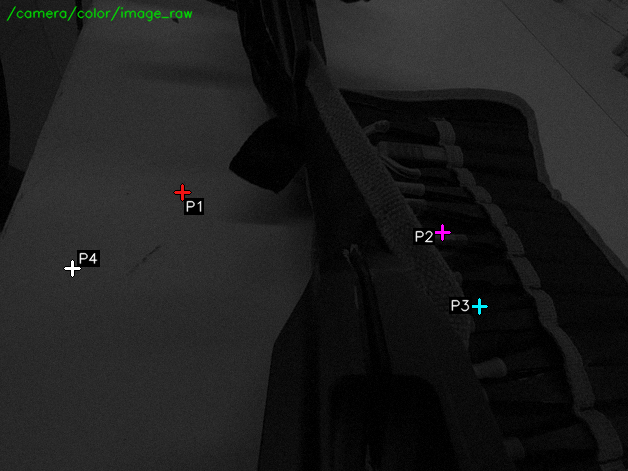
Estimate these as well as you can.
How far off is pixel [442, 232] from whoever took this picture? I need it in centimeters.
Around 16.3 cm
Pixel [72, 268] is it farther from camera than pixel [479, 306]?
No
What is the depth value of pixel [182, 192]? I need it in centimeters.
Around 14.5 cm
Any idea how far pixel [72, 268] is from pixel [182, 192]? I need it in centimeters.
Around 4.5 cm
